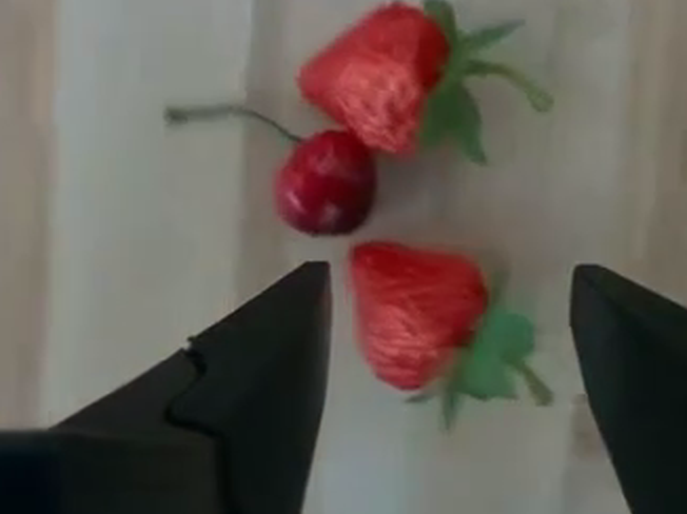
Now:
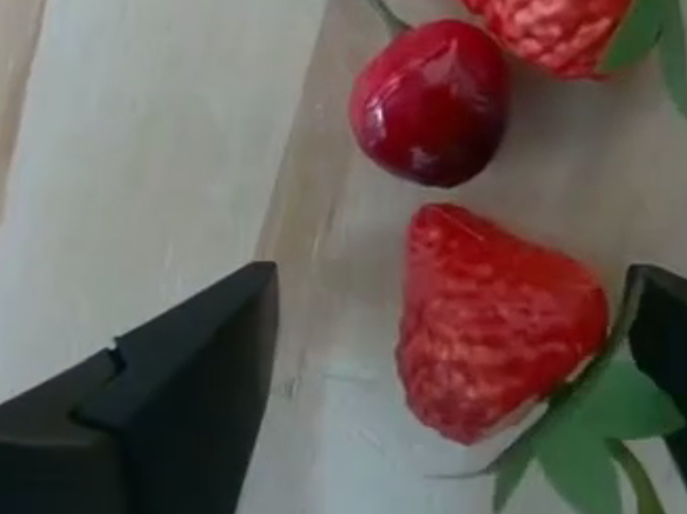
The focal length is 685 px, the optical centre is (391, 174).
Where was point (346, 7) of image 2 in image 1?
[257, 133]
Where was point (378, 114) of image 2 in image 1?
[294, 200]
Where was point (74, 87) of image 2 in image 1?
[83, 221]
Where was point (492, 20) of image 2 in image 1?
[350, 129]
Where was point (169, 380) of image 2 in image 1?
on the gripper
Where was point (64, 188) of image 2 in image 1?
[88, 291]
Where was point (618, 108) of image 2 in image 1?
[449, 159]
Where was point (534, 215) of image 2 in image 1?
[411, 240]
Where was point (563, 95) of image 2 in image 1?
[412, 158]
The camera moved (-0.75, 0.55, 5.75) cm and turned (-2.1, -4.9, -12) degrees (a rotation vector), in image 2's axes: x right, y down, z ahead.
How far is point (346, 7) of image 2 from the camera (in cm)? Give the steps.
In image 1: (257, 133)
Lens distortion: small
Corrected for the turn = (257, 133) rotated by (2.1, 4.9, 12) degrees = (330, 88)
Shift in y = 88 - 7 = 81 px
Pixels from centre = 88 - 174 = -86 px
Depth = (focal length * move down - pixels from centre * move ahead) / shift = (685 * 0.55 - (-86) * 5.75) / 81 = (376.75 - (-494.5)) / 81 = 871.25 / 81 = 10.8 cm
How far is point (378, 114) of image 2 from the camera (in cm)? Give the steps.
In image 1: (294, 200)
Lens distortion: small
Corrected for the turn = (294, 200) rotated by (2.1, 4.9, 12) degrees = (352, 160)
Shift in y = 160 - 114 = 46 px
Pixels from centre = 160 - 174 = -14 px
Depth = (focal length * move down - pixels from centre * move ahead) / shift = (685 * 0.55 - (-14) * 5.75) / 46 = (376.75 - (-80.5)) / 46 = 457.25 / 46 = 9.9 cm
